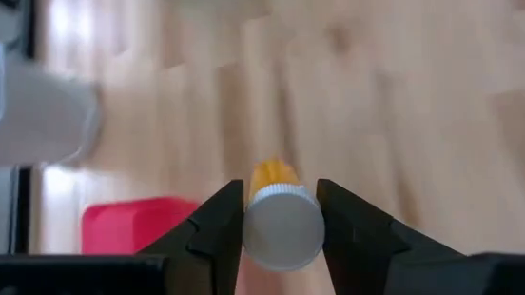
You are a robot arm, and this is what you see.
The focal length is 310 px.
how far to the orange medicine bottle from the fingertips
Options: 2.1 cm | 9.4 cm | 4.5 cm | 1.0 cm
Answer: 2.1 cm
